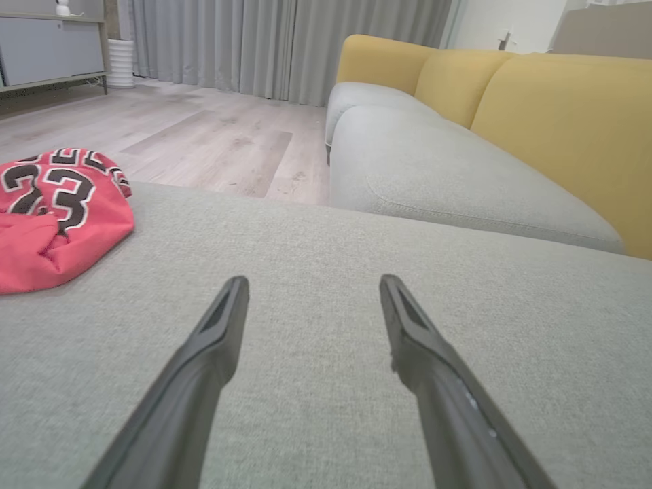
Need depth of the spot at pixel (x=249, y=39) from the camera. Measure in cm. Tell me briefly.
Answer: The spot at pixel (x=249, y=39) has a depth from the camera of 326.7 cm.
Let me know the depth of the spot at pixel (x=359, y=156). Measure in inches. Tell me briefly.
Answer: Along the camera's viewing axis, the spot at pixel (x=359, y=156) is 33.6 in out.
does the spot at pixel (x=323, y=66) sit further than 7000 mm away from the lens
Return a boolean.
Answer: false
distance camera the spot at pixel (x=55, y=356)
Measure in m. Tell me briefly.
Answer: In camera coordinates, the spot at pixel (x=55, y=356) has a depth of 0.187 m.
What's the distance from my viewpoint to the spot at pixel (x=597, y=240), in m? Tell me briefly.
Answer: Looking through the camera, the spot at pixel (x=597, y=240) is about 0.641 m away.
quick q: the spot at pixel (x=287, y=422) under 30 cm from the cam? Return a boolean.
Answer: true
